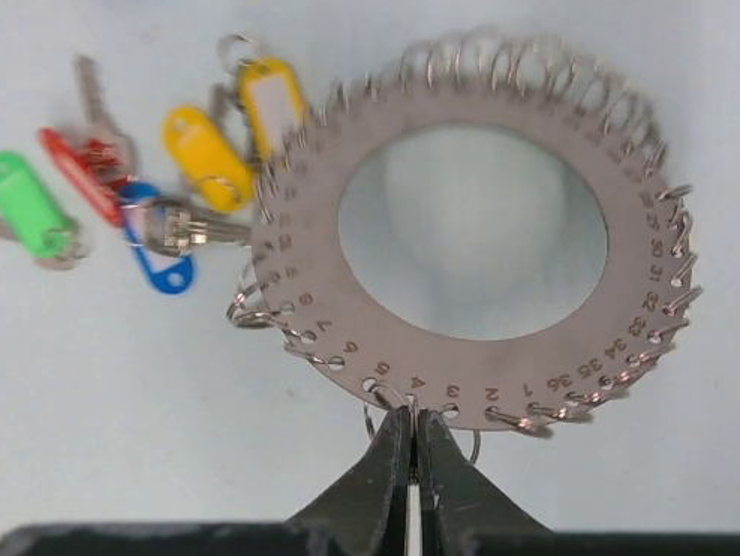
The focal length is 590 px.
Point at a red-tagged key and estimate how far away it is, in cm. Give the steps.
Position in the image: (78, 173)
Edges: (40, 129), (122, 219)
Span in the image = √((122 − 40)² + (219 − 129)²) = 122 px
True span ≈ 4.7 cm
Distance = focal length × true span ÷ span in the image = 590 × 4.7 ÷ 122 = 22.7 cm
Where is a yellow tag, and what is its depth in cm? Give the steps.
Position in the image: (268, 87)
Edges: (259, 58), (283, 134)
Span in the image = √((283 − 259)² + (134 − 58)²) = 80 px
True span ≈ 3.0 cm
Distance = focal length × true span ÷ span in the image = 590 × 3.0 ÷ 80 = 22.1 cm
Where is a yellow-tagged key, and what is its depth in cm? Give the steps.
Position in the image: (198, 147)
Edges: (172, 113), (241, 205)
Span in the image = √((241 − 172)² + (205 − 113)²) = 115 px
True span ≈ 4.6 cm
Distance = focal length × true span ÷ span in the image = 590 × 4.6 ÷ 115 = 23.6 cm
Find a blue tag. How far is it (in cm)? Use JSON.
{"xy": [168, 275], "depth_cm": 24.7}
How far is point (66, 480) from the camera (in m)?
0.277
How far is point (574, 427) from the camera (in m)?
0.242
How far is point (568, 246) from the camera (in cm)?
22.8
